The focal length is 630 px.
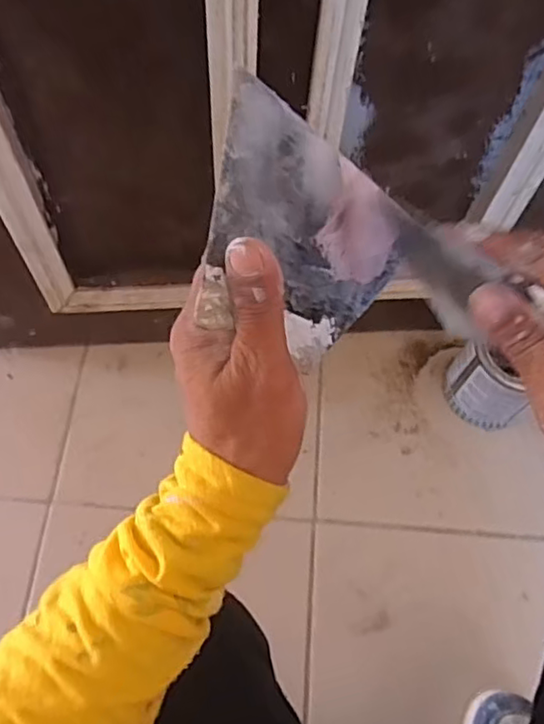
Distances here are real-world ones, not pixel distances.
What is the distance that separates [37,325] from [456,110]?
553mm

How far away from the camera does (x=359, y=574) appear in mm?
729

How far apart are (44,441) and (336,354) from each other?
0.386 m

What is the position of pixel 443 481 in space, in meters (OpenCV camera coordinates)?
(0.211, 0.147, 0.772)

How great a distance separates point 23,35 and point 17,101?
62 millimetres

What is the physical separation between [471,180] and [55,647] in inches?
21.00

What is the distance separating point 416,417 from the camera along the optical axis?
80.4 cm

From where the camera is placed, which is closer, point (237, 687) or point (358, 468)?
point (237, 687)

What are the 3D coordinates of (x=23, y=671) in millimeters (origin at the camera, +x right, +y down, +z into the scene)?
(-111, 139, 290)

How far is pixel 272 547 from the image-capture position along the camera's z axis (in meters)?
0.732

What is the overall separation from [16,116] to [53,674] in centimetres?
41.7

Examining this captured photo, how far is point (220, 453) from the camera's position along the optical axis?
285mm

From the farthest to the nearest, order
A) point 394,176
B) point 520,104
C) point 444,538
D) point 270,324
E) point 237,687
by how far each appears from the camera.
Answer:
point 444,538
point 394,176
point 520,104
point 237,687
point 270,324

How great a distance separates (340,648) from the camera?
0.693 metres

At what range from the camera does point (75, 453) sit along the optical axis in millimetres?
778

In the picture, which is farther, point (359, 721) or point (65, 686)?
point (359, 721)

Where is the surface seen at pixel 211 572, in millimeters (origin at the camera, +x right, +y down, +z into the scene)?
(-28, 96, 290)

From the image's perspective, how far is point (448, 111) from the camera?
0.527 m

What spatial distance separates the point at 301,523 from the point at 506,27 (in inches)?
21.49

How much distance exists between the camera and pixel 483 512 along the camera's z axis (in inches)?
29.92

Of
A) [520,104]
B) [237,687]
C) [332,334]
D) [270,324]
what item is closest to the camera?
[270,324]

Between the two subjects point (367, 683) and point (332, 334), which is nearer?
point (332, 334)

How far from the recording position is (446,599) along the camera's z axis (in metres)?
0.724
